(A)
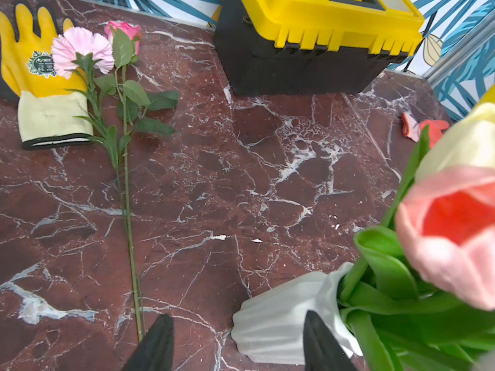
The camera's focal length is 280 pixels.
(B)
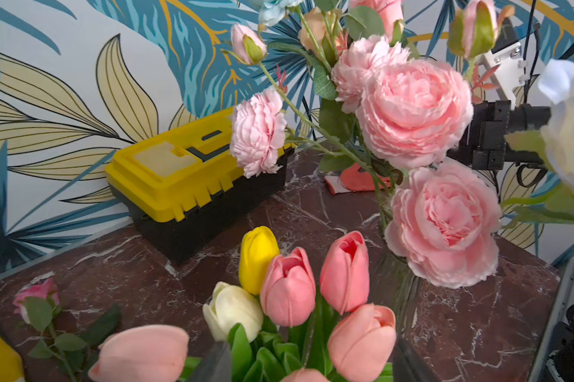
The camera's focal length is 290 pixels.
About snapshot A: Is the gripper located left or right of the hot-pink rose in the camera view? right
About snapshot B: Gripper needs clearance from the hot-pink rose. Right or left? left
